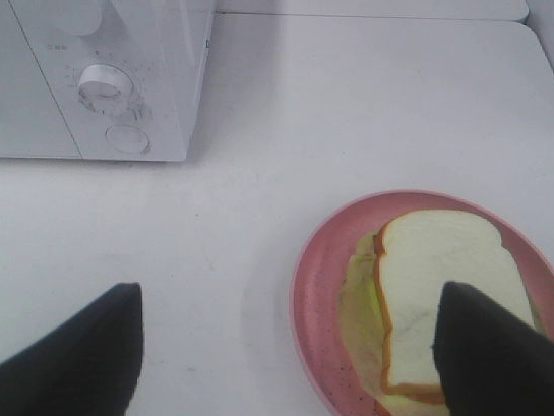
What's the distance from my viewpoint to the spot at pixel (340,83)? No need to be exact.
The depth is 54 cm.
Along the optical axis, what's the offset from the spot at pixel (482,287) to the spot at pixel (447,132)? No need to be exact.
It's 15 cm farther away.
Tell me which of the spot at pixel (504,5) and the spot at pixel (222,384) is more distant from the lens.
I think the spot at pixel (504,5).
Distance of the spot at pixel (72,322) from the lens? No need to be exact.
It's about 9 cm away.
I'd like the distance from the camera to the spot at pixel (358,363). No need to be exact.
That's 35 cm.
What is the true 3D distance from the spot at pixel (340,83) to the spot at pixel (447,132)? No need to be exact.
It's about 12 cm.
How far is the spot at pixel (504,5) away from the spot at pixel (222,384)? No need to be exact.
The distance is about 56 cm.
